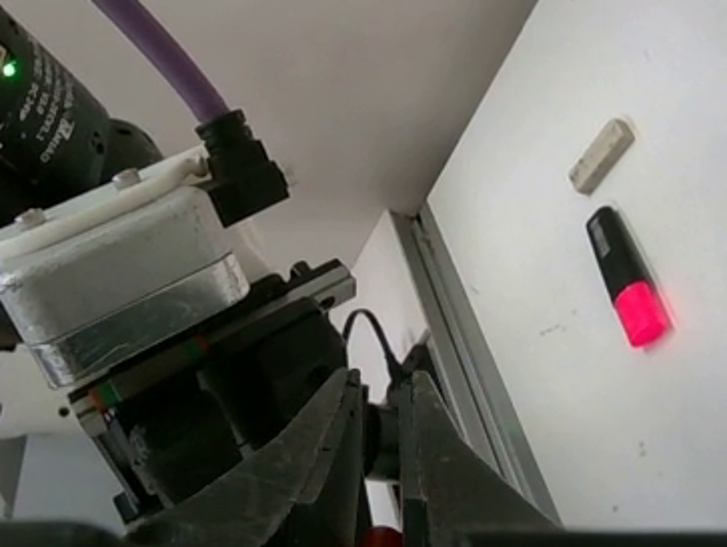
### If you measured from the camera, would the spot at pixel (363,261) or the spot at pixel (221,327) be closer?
the spot at pixel (221,327)

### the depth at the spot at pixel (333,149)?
80.5 centimetres

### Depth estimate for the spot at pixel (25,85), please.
20.7 centimetres

